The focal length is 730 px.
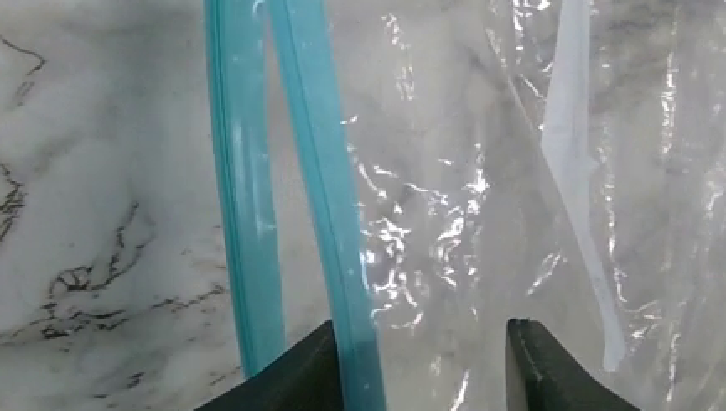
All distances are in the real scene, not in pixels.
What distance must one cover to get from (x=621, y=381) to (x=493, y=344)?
0.09 metres

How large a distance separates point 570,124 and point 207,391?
5.98 inches

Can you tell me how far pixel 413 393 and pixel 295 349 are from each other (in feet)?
0.39

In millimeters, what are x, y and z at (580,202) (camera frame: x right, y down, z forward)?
(82, -1, 266)

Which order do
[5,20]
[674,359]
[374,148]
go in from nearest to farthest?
[5,20]
[374,148]
[674,359]

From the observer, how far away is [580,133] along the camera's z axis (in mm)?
260

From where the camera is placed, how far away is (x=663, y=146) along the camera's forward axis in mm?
291

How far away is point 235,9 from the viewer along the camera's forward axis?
0.17 metres

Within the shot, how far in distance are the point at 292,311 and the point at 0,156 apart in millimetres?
80

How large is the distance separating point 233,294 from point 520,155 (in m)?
0.11

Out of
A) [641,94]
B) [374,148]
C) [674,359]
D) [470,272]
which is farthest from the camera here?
[674,359]

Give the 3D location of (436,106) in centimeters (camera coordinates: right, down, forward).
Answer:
(2.3, -3.0, 21.9)

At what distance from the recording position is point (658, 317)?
12.29 inches

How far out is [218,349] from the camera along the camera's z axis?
192mm

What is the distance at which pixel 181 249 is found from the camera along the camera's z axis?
7.17 inches

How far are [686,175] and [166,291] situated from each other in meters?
0.23

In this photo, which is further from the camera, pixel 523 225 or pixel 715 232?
pixel 715 232

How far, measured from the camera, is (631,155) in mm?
279

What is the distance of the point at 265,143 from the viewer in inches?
7.30

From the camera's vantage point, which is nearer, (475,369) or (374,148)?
(374,148)

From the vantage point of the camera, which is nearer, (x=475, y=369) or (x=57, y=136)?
(x=57, y=136)

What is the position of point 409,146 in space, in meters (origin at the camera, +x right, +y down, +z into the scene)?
(0.015, -0.017, 0.216)

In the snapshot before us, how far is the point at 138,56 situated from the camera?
0.556 ft
